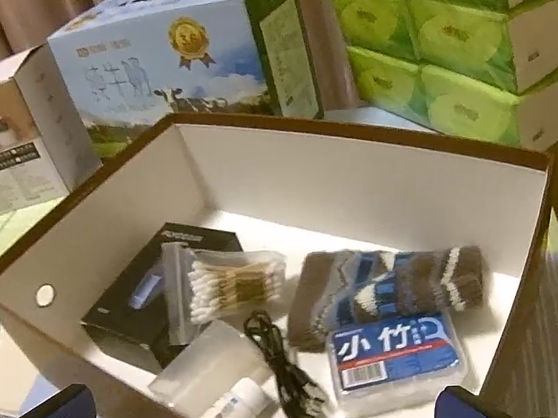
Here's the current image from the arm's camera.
The true width of the small blue-labelled pack is 5.9 cm.
The longest visible dimension of the small blue-labelled pack is 8.4 cm.
Out of the small blue-labelled pack and the black product box, the one further from the camera is the black product box.
The direct distance between the small blue-labelled pack at pixel [396, 362] and the black product box at pixel [129, 322] works out to 19.6 cm.
